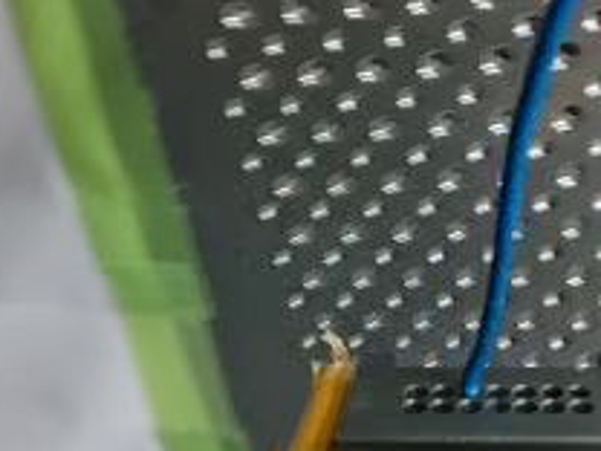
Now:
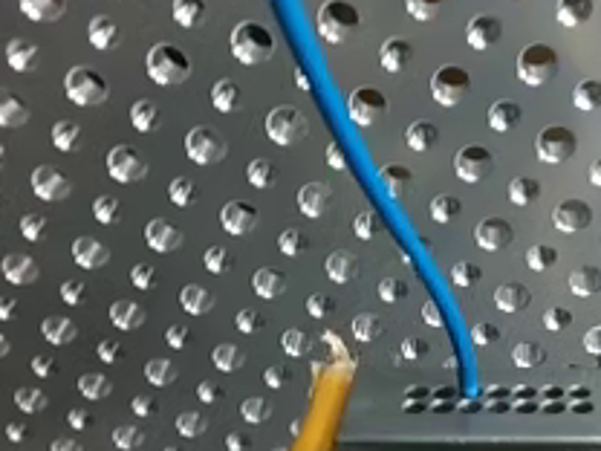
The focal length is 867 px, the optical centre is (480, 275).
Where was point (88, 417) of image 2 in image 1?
[352, 300]
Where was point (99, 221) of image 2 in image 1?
[409, 161]
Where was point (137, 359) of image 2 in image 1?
[403, 265]
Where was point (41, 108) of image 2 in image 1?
[395, 75]
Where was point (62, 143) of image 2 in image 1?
[400, 101]
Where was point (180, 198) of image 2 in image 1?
[472, 155]
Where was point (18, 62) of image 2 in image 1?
[388, 40]
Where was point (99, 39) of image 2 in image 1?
[451, 34]
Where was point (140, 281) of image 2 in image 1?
[423, 209]
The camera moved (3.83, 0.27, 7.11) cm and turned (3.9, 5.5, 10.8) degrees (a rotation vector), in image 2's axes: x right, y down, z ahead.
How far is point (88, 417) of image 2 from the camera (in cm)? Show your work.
In image 1: (352, 300)
Lens distortion: small
Corrected for the turn = (352, 300) rotated by (-3.9, -5.5, -10.8) degrees = (278, 392)
Parallax in x = 278 − 88 = 190 px
Pixels from centre = 278 − 480 = -202 px
Depth = (focal length × move right − pixels from centre × move ahead) ÷ parallax = (867 × 3.83 − (-202) × 7.11) ÷ 190 = (3320.61 − (-1436.22)) ÷ 190 = 4756.83 ÷ 190 = 25.0 cm
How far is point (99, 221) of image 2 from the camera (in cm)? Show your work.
In image 1: (409, 161)
Lens distortion: small
Corrected for the turn = (409, 161) rotated by (-3.9, -5.5, -10.8) degrees = (311, 242)
Parallax in x = 311 − 99 = 212 px
Pixels from centre = 311 − 480 = -169 px
Depth = (focal length × move right − pixels from centre × move ahead) ÷ parallax = (867 × 3.83 − (-169) × 7.11) ÷ 212 = (3320.61 − (-1201.59)) ÷ 212 = 4522.2 ÷ 212 = 21.3 cm
